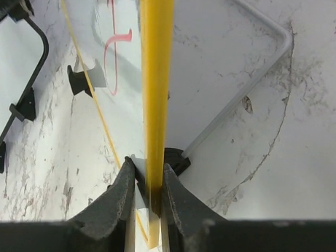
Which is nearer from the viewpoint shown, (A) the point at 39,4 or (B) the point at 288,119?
(B) the point at 288,119

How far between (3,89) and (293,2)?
0.432 m

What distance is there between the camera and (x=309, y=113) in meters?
0.153

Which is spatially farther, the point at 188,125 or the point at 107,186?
the point at 107,186

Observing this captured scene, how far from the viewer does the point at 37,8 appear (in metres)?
0.545

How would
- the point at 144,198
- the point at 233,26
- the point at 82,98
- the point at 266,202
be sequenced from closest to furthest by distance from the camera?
the point at 144,198 → the point at 266,202 → the point at 233,26 → the point at 82,98

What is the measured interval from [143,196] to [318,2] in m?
0.141

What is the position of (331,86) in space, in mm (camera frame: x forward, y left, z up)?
(148, -83, 20)

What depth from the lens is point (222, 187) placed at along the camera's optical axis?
0.597 feet

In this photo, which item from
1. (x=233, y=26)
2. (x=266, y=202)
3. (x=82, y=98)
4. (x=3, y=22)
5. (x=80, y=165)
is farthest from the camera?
(x=3, y=22)

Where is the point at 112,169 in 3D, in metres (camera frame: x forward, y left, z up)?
(0.271, 0.054, -0.042)

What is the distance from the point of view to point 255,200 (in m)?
0.165

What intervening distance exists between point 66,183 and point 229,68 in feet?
0.780

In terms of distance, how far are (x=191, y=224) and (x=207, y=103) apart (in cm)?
13.8

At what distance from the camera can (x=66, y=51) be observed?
1.328 ft

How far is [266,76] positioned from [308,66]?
2.4 centimetres

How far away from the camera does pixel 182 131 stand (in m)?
0.214

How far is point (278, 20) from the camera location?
0.176 m

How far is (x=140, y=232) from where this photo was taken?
0.226 meters

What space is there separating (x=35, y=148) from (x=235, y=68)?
346mm

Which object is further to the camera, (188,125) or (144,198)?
(188,125)

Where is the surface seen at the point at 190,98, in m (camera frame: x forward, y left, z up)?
(0.215, -0.017, 0.020)

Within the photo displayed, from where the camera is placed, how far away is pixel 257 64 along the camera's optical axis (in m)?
0.180
